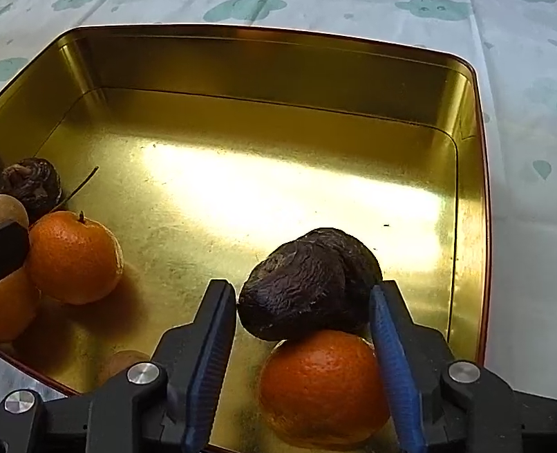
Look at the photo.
Q1. Depth of the spot at pixel (248, 10) from the viewer?
A1. 30.2 cm

Q2. Locate an orange and estimate the distance from the camera (cm). If something is missing from the image, reply n/a.
A2. (324, 389), 11.0 cm

